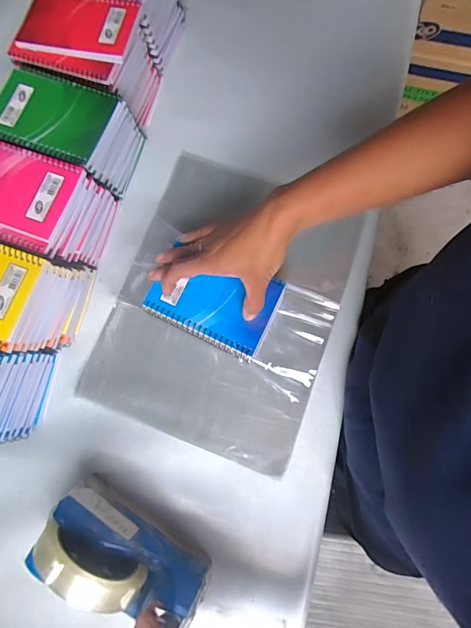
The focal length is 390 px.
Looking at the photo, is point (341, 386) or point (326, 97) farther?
point (326, 97)

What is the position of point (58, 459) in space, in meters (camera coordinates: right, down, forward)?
(-0.196, 0.160, 0.443)

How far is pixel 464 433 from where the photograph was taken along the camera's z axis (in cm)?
20.7

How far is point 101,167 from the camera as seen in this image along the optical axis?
0.43 metres

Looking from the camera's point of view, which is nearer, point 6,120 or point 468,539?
point 468,539

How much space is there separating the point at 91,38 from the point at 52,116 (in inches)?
4.23

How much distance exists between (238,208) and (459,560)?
0.40m

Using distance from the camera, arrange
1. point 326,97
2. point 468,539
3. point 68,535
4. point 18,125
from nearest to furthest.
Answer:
1. point 468,539
2. point 68,535
3. point 18,125
4. point 326,97

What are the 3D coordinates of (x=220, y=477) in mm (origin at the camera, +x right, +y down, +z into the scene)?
(-16, 176, 434)

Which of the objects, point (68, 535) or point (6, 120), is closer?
point (68, 535)

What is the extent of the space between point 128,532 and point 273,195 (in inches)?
13.57

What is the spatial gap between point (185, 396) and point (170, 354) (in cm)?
5.1

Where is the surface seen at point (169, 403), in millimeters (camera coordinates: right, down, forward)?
(-75, 101, 450)

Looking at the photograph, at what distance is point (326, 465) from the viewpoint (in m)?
0.43

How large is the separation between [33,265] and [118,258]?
0.13 m

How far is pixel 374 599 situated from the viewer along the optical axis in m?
0.74

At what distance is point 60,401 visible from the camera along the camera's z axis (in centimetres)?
45.3

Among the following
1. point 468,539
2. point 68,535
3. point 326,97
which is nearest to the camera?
point 468,539

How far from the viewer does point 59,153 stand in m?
0.39

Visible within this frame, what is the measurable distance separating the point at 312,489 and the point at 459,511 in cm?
23.4

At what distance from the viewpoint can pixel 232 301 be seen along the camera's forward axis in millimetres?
406

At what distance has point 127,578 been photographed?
0.35 m

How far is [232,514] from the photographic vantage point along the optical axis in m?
0.43
